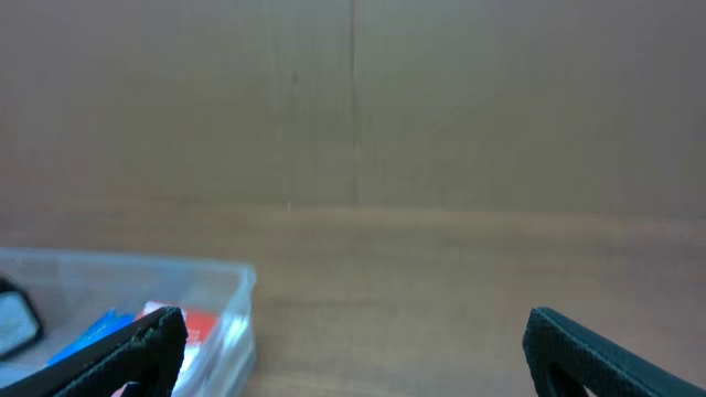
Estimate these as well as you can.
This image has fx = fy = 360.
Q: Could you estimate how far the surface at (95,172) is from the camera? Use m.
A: 0.74 m
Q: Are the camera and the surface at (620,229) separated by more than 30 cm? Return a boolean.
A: True
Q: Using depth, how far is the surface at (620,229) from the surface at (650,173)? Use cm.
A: 11 cm
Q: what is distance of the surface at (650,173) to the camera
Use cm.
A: 57 cm
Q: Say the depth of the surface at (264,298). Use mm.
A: 444 mm
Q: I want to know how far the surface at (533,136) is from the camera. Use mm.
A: 579 mm
